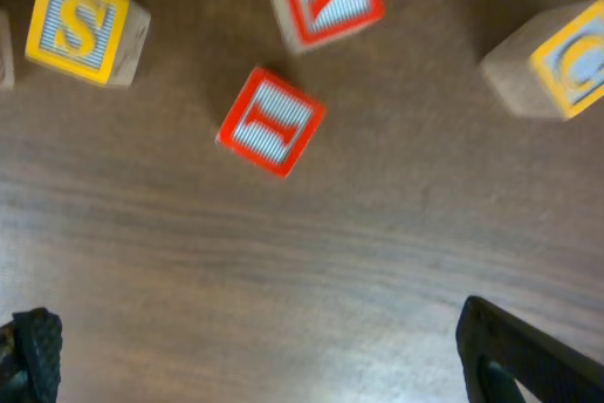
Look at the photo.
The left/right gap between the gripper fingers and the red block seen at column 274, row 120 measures 10mm right.
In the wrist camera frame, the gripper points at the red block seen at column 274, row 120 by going up.
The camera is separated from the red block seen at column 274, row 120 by 139mm.
